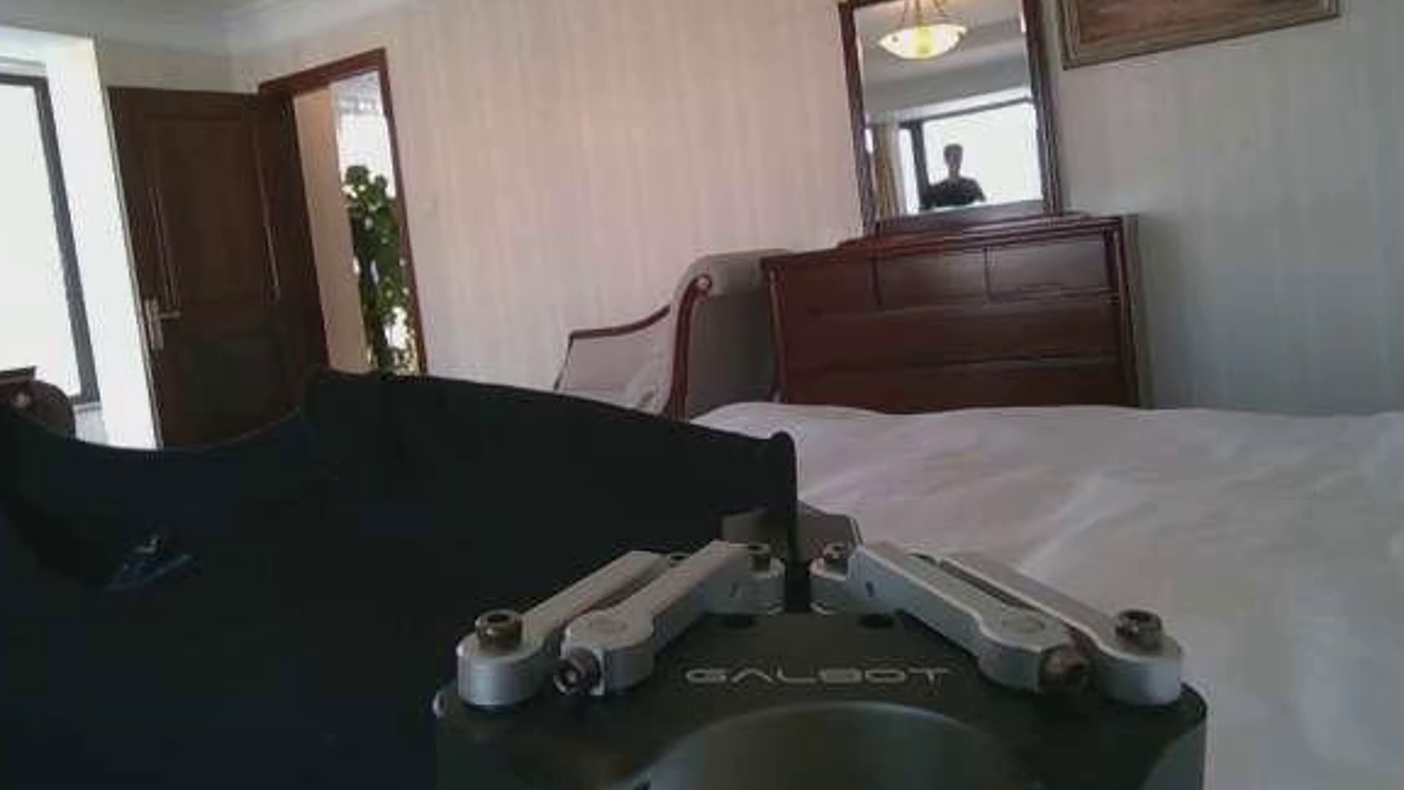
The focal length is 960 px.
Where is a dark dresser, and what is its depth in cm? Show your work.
Location: (1010, 315)
Edges: (773, 322), (1131, 309)
Size in the image = √((1131 - 773)² + (322 - 309)²) = 358 px
True size ≈ 113.2 cm
Depth = focal length × true size / size in the image = 960 × 113.2 / 358 = 303.6 cm
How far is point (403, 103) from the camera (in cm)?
459.7
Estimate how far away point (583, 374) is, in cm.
402.9
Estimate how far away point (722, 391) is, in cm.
334.7
